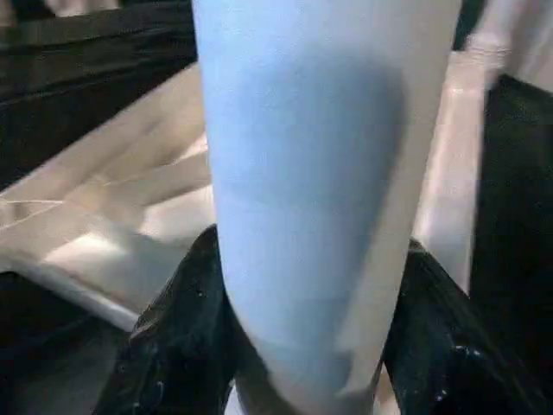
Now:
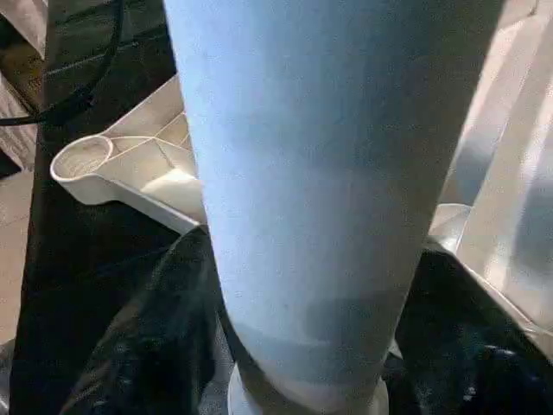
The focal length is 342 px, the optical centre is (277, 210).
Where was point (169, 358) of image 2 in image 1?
on the gripper
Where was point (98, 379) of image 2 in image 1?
on the gripper
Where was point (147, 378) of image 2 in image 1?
on the gripper
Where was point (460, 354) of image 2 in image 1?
on the gripper
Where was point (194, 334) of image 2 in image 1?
on the gripper
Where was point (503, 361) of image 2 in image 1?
on the gripper
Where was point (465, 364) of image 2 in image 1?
on the gripper
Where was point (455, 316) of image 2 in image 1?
on the gripper
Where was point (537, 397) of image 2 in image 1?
on the gripper
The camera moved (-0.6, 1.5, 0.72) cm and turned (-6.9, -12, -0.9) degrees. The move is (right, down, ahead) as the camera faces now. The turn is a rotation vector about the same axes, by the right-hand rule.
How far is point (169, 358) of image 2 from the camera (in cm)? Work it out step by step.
Same point in image 1: it moves with the camera, so can't triangulate
Depth ≈ 5.7 cm
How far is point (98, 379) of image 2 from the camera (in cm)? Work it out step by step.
Same point in image 1: it moves with the camera, so can't triangulate
Depth ≈ 5.2 cm
